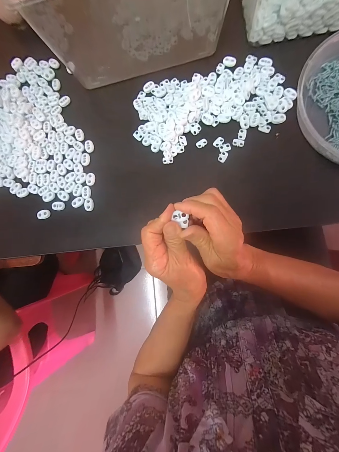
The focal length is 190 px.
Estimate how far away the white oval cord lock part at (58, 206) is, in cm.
32.6
